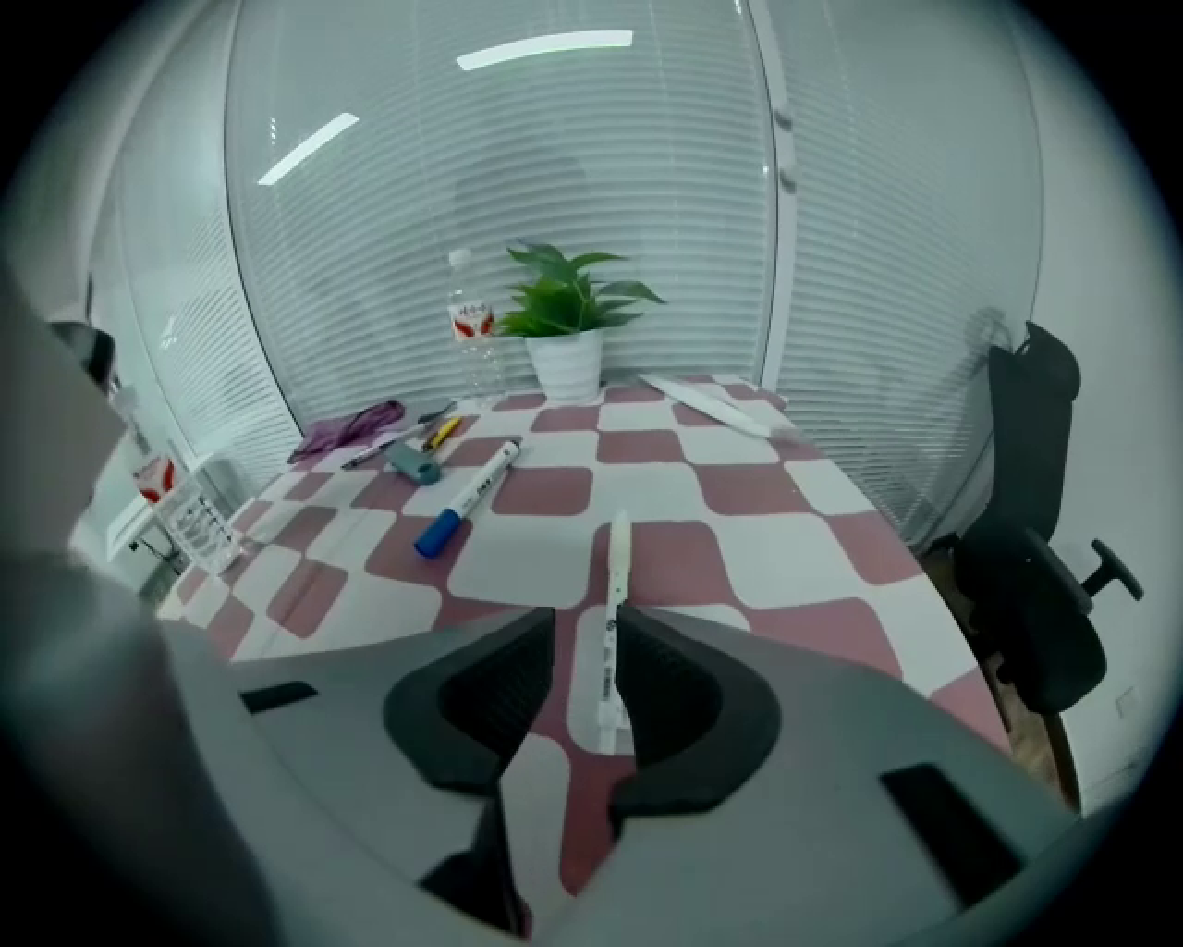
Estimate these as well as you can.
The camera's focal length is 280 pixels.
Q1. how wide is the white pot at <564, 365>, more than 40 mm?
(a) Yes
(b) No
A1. a

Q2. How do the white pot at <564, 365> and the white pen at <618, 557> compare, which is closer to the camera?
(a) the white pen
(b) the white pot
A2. a

